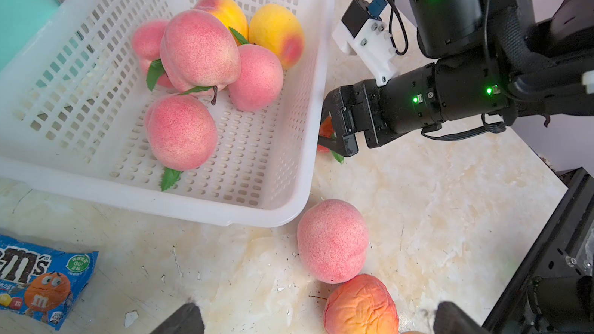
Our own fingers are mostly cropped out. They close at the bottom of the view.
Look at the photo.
If the end effector should aim straight at the white basket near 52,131, what in-plane move is needed? Roughly is fine.
238 mm to the left / 20 mm up

am i left of the speckled pink peach near 333,237
Yes or no?
Yes

Report the horizontal and vertical correction that brings the gripper in line with the yellow peach near 276,30. Roughly is fine.
51 mm to the left / 100 mm up

